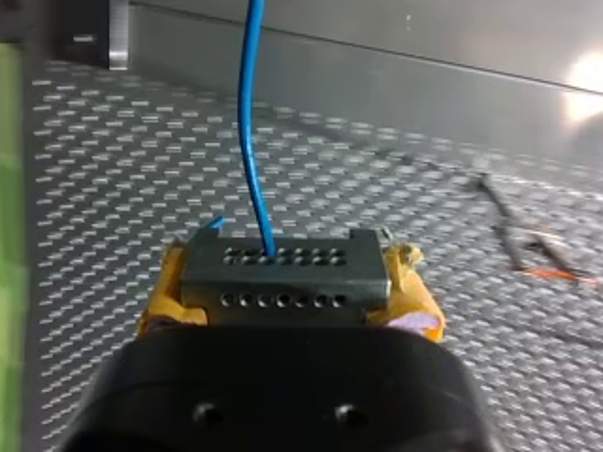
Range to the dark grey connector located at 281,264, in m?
~0.122 m
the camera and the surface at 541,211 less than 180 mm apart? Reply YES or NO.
NO
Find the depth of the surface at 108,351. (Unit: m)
~0.534 m
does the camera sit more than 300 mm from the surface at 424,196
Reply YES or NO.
YES
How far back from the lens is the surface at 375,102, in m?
~0.421 m
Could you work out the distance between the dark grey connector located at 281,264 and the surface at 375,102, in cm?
~32.1 cm
